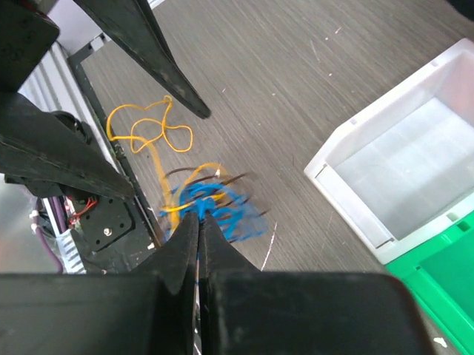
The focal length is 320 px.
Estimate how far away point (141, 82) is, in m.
0.496
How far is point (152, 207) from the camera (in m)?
0.425
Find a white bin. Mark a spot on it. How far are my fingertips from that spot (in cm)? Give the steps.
Where the fingertips would meet: pixel (197, 220), depth ≈ 14.9 cm
White bin: pixel (416, 162), depth ≈ 34.0 cm
Forward = object depth - fingertip depth = 34.0 - 14.9 = 19.1 cm
Right of the fingertips ≈ 23.1 cm
Down from the fingertips ≈ -3.9 cm
Straight-line distance = sqrt(forward^2 + right^2 + down^2) = sqrt(19.1^2 + 23.1^2 + (-3.9)^2) = 30.2 cm
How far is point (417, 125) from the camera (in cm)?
35.1
